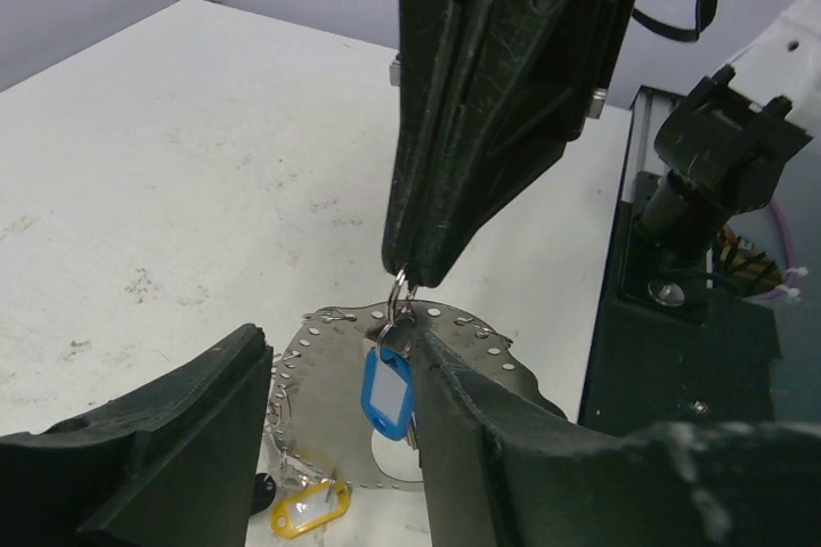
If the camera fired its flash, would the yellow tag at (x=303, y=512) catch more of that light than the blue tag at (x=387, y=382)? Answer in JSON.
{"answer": "no"}
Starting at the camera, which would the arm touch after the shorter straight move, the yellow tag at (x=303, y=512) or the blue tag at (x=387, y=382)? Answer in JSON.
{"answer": "the blue tag"}
